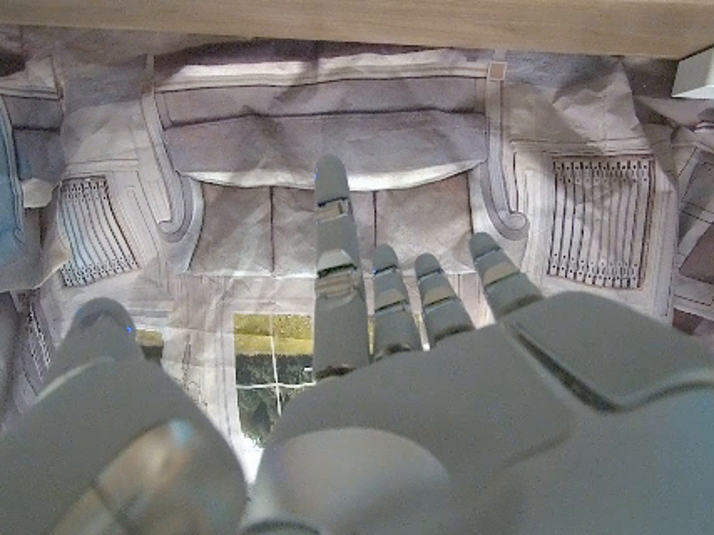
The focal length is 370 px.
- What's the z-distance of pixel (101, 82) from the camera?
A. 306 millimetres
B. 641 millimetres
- B.
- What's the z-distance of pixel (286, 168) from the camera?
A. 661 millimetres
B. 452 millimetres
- A.
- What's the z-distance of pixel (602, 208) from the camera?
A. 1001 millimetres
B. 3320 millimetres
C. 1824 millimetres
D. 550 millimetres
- D.
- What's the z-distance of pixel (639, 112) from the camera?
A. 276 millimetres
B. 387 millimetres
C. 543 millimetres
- C.
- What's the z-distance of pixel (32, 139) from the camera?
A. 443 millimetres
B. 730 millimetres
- B.
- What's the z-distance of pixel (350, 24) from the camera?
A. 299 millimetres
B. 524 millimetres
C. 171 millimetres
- B.
